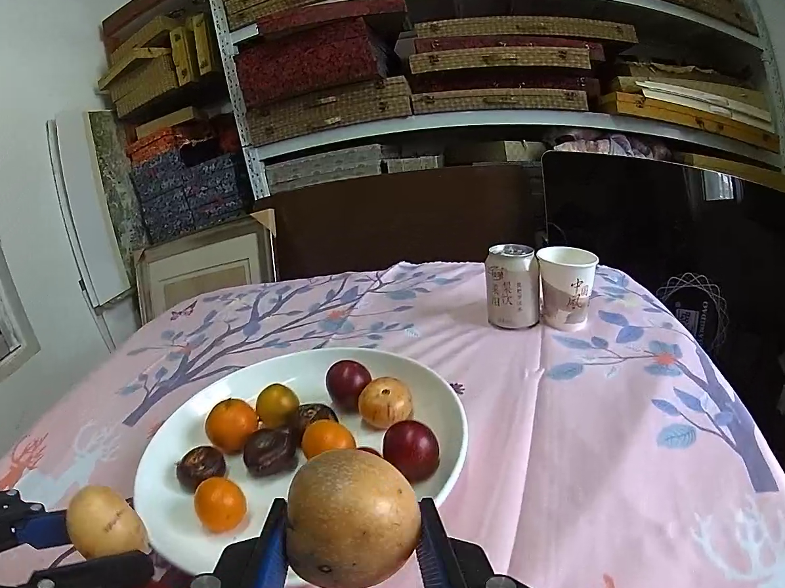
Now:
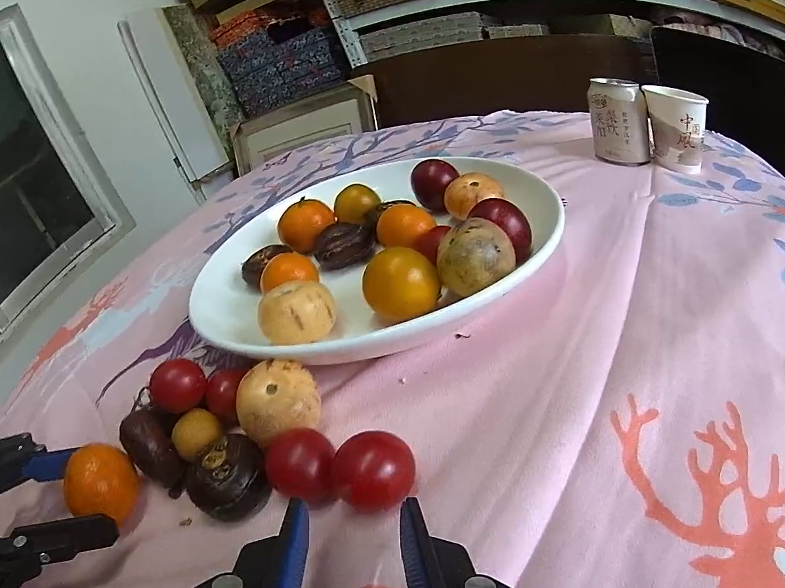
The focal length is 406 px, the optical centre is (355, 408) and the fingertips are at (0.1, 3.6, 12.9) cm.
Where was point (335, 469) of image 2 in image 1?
out of view
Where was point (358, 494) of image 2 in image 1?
out of view
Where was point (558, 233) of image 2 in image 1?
[463, 450]
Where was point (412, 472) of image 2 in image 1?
out of view
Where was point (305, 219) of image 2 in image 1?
[232, 421]
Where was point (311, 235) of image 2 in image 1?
[238, 437]
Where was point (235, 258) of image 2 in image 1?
[167, 452]
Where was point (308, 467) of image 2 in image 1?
out of view
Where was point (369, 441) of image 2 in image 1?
out of view
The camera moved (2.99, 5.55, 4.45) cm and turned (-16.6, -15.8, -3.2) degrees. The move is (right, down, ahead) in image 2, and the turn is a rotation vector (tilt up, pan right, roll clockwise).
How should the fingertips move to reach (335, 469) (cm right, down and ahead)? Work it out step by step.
Match in image 1: out of view, so can't triangulate
Depth ≈ 14.4 cm
Right of the camera = (x − centre x) × depth ÷ focal length = (335 − 355) × 14.4 ÷ 406 = -0.7 cm
Down from the camera = (y − centre y) × depth ÷ focal length = (469 − 408) × 14.4 ÷ 406 = 2.2 cm
Offset = (right, down, depth) − fingertips = (-0.7, 2.2, 14.4) − (0.1, 3.6, 12.9) = (-0.8, -1.4, 1.5) cm
Would the fingertips close on that exact spot? no
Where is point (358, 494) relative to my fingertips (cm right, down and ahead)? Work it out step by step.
Match in image 1: out of view, so can't triangulate
Depth ≈ 13.8 cm
Right of the camera = (x − centre x) × depth ÷ focal length = (358 − 355) × 13.8 ÷ 406 = 0.1 cm
Down from the camera = (y − centre y) × depth ÷ focal length = (494 − 408) × 13.8 ÷ 406 = 2.9 cm
Offset = (right, down, depth) − fingertips = (0.1, 2.9, 13.8) − (0.1, 3.6, 12.9) = (0.0, -0.7, 0.9) cm
Would the fingertips close on that exact spot? maybe
